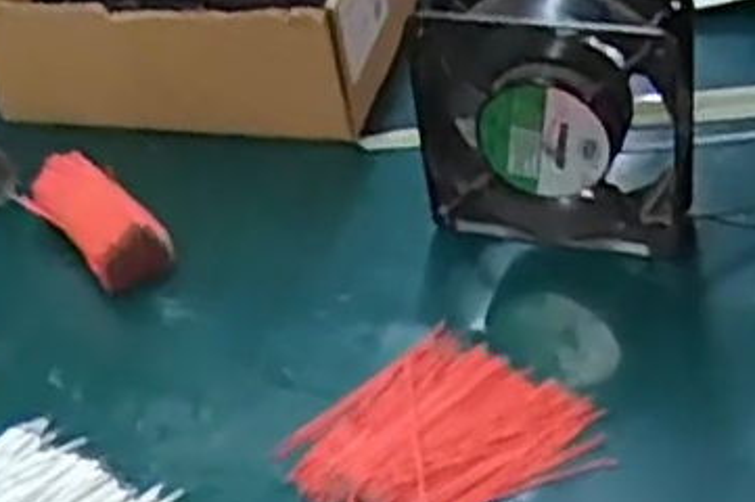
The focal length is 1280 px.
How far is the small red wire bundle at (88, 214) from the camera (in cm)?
62.9
